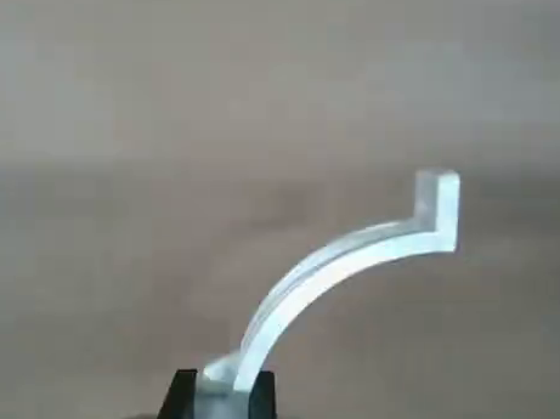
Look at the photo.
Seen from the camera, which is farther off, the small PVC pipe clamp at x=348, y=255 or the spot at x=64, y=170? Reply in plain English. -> The spot at x=64, y=170, by depth.
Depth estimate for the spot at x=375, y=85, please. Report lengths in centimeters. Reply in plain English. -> Around 21.4 centimeters.
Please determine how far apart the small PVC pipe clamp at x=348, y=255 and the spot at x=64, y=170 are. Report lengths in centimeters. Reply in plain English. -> About 13.8 centimeters.
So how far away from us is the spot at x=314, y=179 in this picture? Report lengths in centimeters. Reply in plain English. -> I'd estimate 21.7 centimeters.
